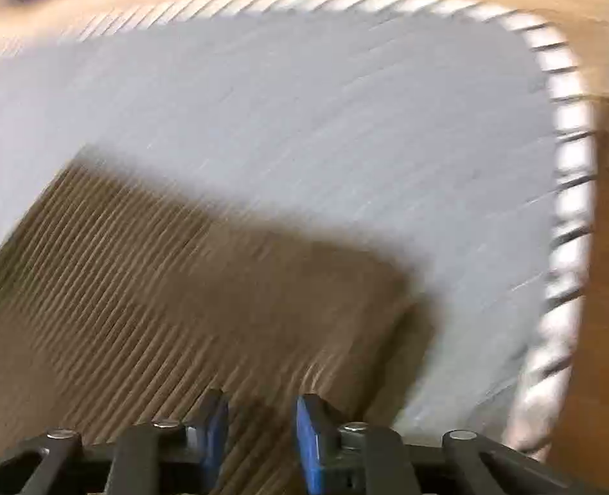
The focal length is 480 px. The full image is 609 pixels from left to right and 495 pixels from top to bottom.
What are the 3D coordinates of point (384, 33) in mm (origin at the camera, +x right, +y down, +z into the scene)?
(81, -214, 441)

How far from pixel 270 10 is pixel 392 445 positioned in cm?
55.9

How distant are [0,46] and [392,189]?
905 millimetres

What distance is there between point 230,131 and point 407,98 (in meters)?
0.14

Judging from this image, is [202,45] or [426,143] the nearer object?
[426,143]

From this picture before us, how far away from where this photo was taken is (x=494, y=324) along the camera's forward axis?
0.746ft

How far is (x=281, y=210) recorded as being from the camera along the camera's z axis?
1.017ft

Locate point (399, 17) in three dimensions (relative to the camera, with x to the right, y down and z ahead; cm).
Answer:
(10.3, -24.3, 45.8)

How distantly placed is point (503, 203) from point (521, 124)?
84mm

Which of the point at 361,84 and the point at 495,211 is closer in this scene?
the point at 495,211

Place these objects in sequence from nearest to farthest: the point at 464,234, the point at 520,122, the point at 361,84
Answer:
the point at 464,234 < the point at 520,122 < the point at 361,84

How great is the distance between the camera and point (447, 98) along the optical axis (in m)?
0.35

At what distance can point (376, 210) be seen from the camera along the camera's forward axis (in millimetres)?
293

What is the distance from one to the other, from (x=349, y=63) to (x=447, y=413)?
32.1cm

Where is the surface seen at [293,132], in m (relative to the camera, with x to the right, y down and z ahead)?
(-0.008, -0.089, 0.364)

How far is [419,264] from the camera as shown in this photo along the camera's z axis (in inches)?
10.25

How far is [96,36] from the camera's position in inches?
25.52

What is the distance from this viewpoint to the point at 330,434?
98 millimetres

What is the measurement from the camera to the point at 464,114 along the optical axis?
1.103 ft

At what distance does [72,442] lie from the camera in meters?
0.08

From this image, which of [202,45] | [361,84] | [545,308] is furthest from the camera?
[202,45]

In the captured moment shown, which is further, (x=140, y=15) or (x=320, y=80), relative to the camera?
(x=140, y=15)

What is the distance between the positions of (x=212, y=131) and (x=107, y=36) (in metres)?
0.40
